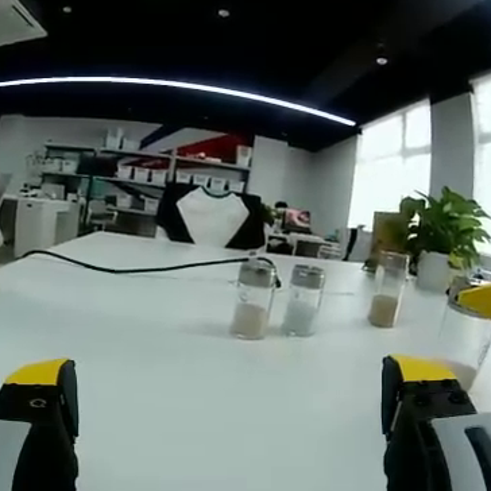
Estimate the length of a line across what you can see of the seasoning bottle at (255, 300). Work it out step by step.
True size: about 4.2 cm
Edge pixels: (237, 297), (271, 303)
Size in pixels = sqrt((271 - 237)^2 + (303 - 297)^2) = 35 px
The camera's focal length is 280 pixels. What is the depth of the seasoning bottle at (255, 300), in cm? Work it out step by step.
Depth = focal length * true size / size in pixels = 280 * 4.2 / 35 = 33.6 cm
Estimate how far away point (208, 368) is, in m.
0.25
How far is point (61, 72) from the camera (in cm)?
311.7
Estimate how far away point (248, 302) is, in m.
0.32
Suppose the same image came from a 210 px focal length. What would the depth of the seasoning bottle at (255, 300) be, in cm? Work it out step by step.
Depth = focal length * true size / size in pixels = 210 * 4.2 / 35 = 25.2 cm
